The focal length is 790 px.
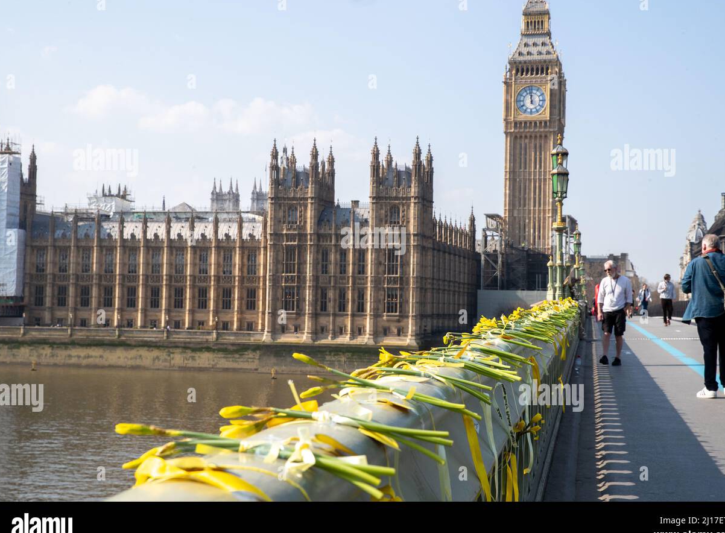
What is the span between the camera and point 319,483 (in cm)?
194

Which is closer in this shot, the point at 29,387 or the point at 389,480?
the point at 389,480

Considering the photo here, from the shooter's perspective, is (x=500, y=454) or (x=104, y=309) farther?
(x=104, y=309)

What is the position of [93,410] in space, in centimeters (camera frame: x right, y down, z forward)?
(-1448, 773, 4267)

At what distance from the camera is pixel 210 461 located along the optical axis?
75.9 inches

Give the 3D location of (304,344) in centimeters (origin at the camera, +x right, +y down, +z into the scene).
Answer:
(-445, 604, 6119)

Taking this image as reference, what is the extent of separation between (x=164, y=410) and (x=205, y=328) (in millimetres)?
29002

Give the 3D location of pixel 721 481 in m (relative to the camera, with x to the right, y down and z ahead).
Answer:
(2.37, 1.42, 5.19)

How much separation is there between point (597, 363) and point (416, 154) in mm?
53845

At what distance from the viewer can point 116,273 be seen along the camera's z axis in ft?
243

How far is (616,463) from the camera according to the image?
5701mm

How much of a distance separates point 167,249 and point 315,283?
54.3 feet

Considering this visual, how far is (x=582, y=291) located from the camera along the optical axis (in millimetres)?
45329

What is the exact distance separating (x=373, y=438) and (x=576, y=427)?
5.25 m

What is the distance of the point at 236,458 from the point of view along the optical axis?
6.52 feet

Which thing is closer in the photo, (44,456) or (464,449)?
(464,449)

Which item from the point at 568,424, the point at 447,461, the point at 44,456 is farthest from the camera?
the point at 44,456

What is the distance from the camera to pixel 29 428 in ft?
121

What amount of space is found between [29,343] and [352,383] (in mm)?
66780

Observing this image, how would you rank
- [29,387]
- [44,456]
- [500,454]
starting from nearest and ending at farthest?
[500,454] < [44,456] < [29,387]

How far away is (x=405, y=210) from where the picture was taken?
64898 millimetres

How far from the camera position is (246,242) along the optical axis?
71.7 meters

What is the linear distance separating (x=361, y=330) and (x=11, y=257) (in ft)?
105
